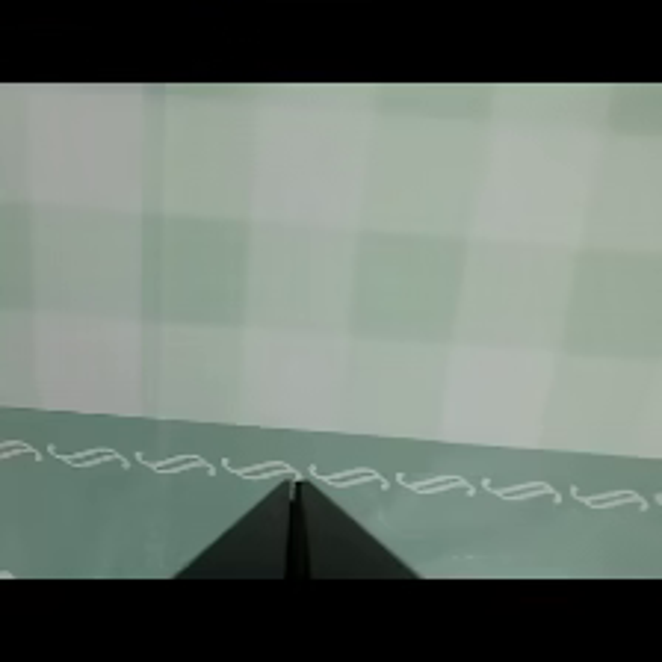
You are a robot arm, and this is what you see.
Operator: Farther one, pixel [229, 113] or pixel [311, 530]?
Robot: Pixel [229, 113].
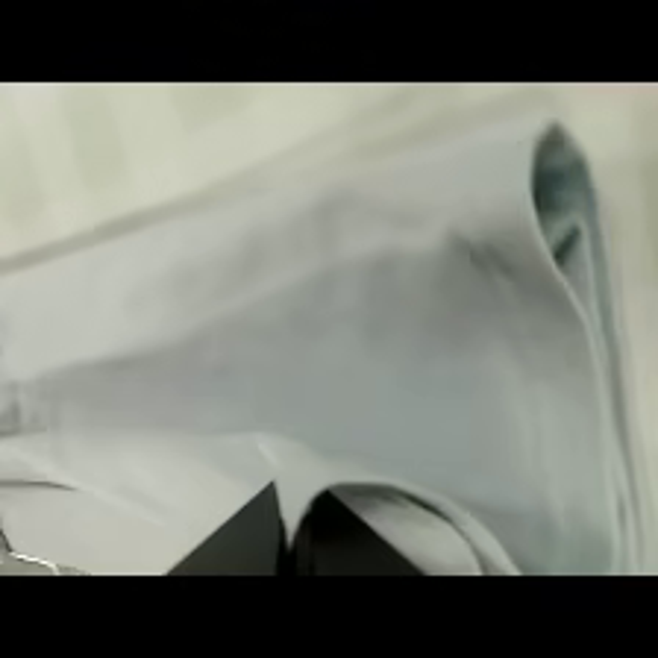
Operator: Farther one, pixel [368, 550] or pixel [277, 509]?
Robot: Pixel [277, 509].
